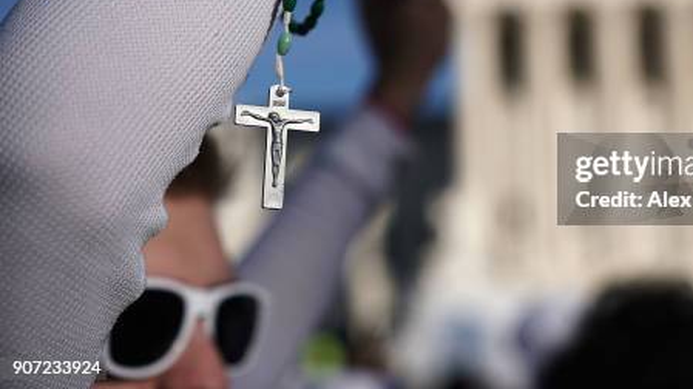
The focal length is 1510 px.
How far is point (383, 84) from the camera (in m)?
1.608
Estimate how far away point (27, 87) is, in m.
0.875
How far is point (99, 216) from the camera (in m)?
0.882
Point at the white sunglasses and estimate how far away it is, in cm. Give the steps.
Location: (178, 321)
Edge pixels: (107, 346), (267, 307)
Size in pixels = √((267 − 107)² + (346 − 307)²) = 165 px
True size ≈ 13.0 cm
Distance = focal length × true size / size in pixels = 1510 × 13.0 / 165 = 119.0 cm
